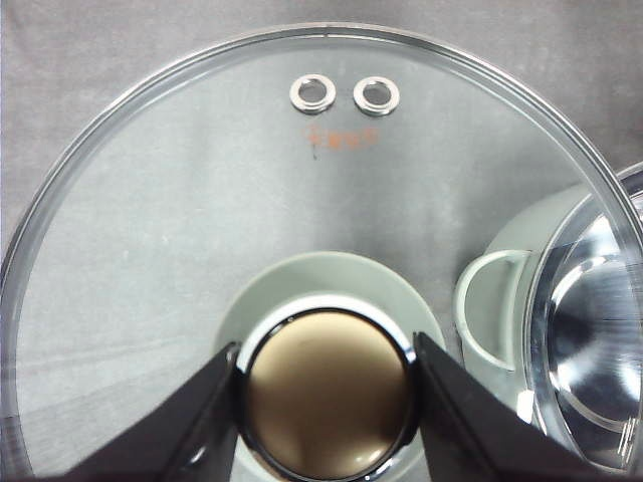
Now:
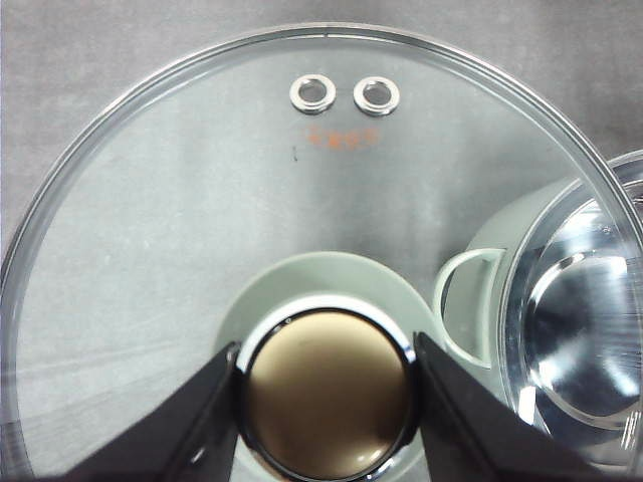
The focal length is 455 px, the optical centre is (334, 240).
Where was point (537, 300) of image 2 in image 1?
[557, 303]
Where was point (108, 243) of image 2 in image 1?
[127, 237]
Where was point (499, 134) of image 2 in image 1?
[520, 135]
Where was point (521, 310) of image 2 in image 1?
[546, 312]
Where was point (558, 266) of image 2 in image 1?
[579, 269]
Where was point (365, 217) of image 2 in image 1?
[383, 216]
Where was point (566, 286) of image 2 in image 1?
[585, 290]
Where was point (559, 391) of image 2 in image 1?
[577, 393]
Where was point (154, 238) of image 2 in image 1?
[173, 233]
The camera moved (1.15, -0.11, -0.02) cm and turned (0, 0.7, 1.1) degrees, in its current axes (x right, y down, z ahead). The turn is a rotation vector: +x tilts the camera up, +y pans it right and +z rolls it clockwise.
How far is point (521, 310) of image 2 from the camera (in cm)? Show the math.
Same point in image 1: (546, 312)
Lens distortion: small
With the camera's turn undone = (546, 312) rotated by (0, -0.7, -1.1) degrees = (541, 308)
Disparity in x = 541 - 521 = 20 px
Pixels from centre = 541 - 334 = 207 px
Depth = (focal length * move right - pixels from centre * move ahead) / disparity = (455 * 1.15 - 207 * (-0.02)) / 20 = (523.25 - (-4.14)) / 20 = 527.39 / 20 = 26.4 cm
